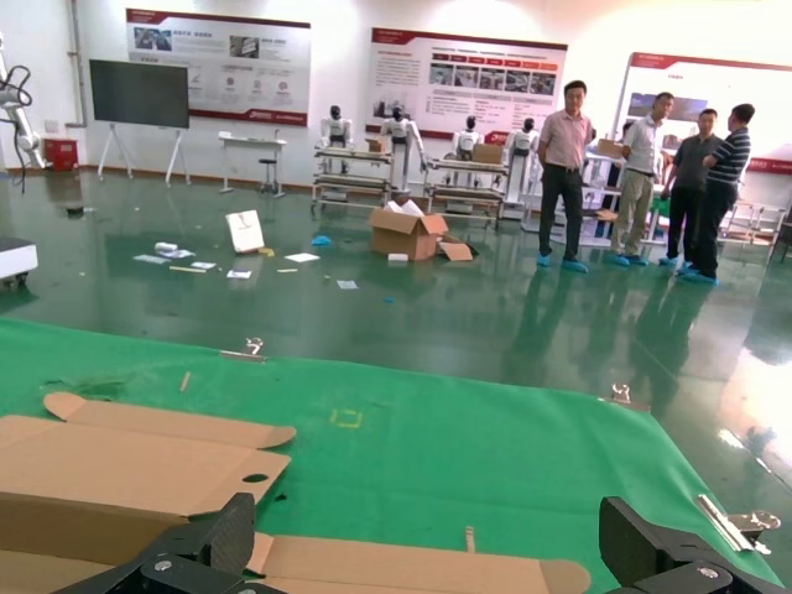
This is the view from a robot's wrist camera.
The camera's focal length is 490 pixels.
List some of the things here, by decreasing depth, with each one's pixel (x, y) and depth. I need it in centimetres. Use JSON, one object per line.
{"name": "black stool", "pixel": [271, 185], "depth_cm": 633.3}
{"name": "white desk", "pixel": [275, 146], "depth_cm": 616.6}
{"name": "white humanoid robot", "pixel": [335, 131], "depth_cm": 606.7}
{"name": "red box", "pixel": [62, 154], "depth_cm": 604.0}
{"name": "white humanoid robot", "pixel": [404, 133], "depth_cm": 599.3}
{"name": "white humanoid robot", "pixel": [464, 141], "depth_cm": 598.1}
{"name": "black television screen", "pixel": [123, 92], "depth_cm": 596.0}
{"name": "white wall poster", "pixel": [240, 68], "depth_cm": 589.1}
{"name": "white humanoid robot", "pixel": [520, 151], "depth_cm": 582.7}
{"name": "white wall poster", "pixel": [439, 81], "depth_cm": 582.4}
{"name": "white wall poster", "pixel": [697, 84], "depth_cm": 523.3}
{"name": "flattened brown cardboard box", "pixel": [453, 248], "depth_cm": 457.6}
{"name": "open cardboard box", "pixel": [392, 233], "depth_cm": 429.5}
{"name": "white humanoid robot", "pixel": [17, 258], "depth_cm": 279.1}
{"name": "green tablecloth", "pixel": [385, 456], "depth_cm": 56.5}
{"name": "open cardboard box", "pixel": [99, 484], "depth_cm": 41.6}

